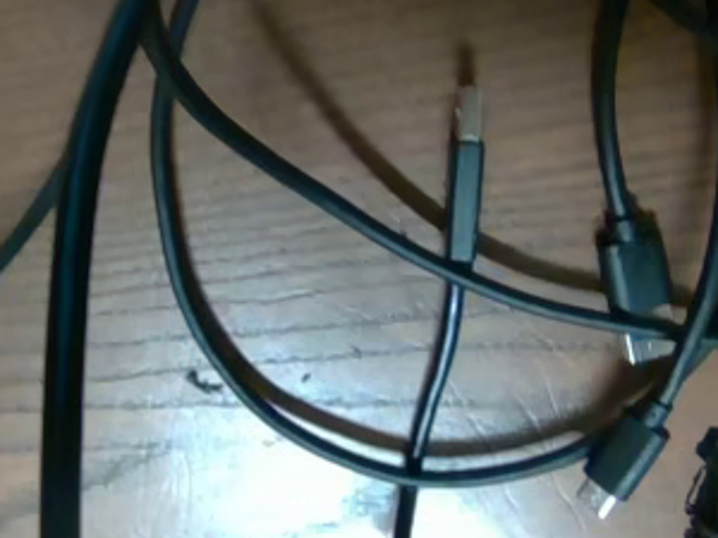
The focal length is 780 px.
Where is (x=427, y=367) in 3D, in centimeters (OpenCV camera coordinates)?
(1.7, 2.5, 20.3)

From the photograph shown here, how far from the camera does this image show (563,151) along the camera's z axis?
0.626 ft

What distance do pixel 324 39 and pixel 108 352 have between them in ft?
0.325

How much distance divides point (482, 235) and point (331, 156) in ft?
0.137

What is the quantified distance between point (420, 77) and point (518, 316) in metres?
0.064

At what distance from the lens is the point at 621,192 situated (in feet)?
0.625

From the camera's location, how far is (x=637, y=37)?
0.185 metres

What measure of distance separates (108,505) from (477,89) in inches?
5.89

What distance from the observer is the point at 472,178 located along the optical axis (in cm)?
18.6

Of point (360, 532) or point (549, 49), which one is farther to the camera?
point (360, 532)

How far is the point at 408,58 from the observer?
0.613 feet

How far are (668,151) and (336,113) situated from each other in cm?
7.9

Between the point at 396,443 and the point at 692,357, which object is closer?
the point at 692,357

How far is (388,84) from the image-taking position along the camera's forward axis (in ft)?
0.617

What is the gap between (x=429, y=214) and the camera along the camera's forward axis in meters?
0.195

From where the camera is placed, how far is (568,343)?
201mm

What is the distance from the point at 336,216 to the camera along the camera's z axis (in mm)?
183

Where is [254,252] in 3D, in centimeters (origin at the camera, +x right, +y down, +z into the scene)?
(-2.7, -0.4, 19.7)

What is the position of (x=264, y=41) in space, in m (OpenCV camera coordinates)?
(-0.023, -0.055, 0.186)

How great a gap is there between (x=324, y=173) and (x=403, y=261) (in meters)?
0.030
